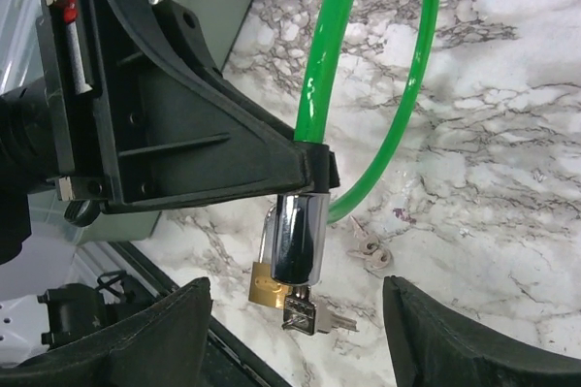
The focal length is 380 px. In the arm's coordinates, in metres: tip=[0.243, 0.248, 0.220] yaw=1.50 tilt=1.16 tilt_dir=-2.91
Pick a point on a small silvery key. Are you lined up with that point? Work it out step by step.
Small silvery key: pixel (301, 312)
Where the gripper would land, going straight down: (308, 286)
Offset right in the image ≈ -0.010 m
Offset up in the image ≈ -0.011 m
Image right, in the arm's axes = (cos(yaw), sin(yaw)) = (cos(1.50), sin(1.50)) = (0.071, 0.997)
Image up, in the arm's axes = (-sin(yaw), cos(yaw)) = (-0.997, 0.071)
Move = offset right · image right + offset up · image up = -0.010 · (0.071, 0.997) + (-0.011) · (-0.997, 0.071) = (0.010, -0.011) m
Goal = tip + move = (0.243, 0.248) + (0.010, -0.011) = (0.253, 0.237) m
Length of the move = √(0.010² + (-0.011)²) = 0.015 m
Lined up (within 0.02 m)? 0.015 < 0.02, so yes
